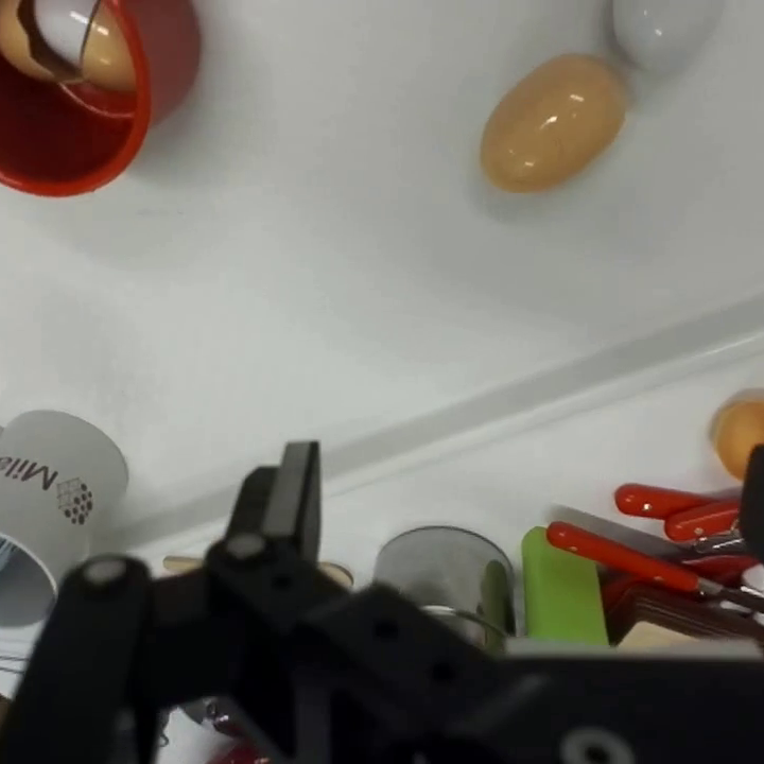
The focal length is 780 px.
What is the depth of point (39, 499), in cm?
43.9
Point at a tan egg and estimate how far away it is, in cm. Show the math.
Pixel: (557, 118)
Edge pixels: (515, 85), (586, 164)
Span in the image = √((586 - 515)² + (164 - 85)²) = 106 px
Real span ≈ 4.3 cm
Depth = focal length × real span / span in the image = 780 × 4.3 / 106 = 31.6 cm
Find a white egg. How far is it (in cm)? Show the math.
Pixel: (647, 40)
Edge pixels: (617, 36), (708, 36)
Span in the image = 708 - 617 = 91 px
Real span ≈ 3.4 cm
Depth = focal length × real span / span in the image = 780 × 3.4 / 91 = 29.1 cm
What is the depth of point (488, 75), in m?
0.337
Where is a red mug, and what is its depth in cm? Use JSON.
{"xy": [48, 136], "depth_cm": 32.3}
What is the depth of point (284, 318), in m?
0.416
